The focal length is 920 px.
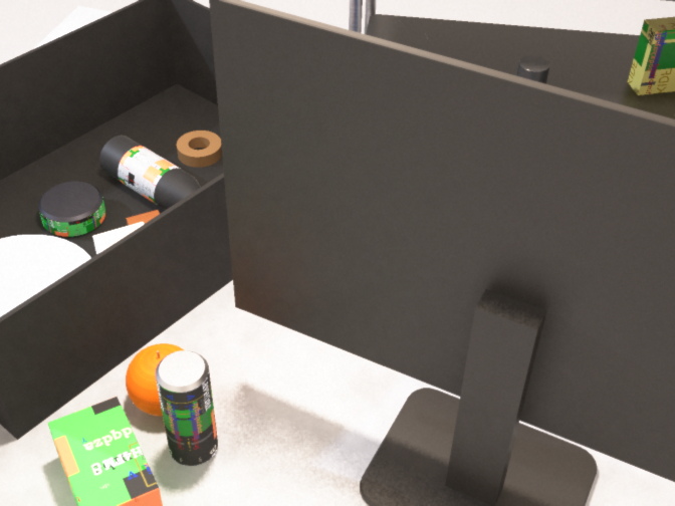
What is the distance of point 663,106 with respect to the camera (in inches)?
38.81

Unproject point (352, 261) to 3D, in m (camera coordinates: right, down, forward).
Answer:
(0.014, 0.008, 0.859)

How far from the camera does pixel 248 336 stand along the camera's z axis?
44.36 inches

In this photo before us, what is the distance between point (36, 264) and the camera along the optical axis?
1.203 meters

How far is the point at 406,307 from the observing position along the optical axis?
0.864 m

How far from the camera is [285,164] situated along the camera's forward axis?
2.693 ft

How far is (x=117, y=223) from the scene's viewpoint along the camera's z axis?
1271 millimetres

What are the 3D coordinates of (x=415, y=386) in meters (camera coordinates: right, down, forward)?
(0.091, 0.155, 1.075)

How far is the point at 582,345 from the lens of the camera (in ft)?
2.587

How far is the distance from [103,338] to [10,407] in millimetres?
125

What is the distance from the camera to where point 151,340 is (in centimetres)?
112.0

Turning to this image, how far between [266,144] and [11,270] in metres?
0.534

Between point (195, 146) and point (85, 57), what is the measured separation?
0.662ft

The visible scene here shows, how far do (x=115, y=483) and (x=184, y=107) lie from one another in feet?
2.410

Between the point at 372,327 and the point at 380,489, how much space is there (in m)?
0.182

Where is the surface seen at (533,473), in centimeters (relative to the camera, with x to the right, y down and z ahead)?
(20.8, 23.4, 97.9)

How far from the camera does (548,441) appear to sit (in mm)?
1009
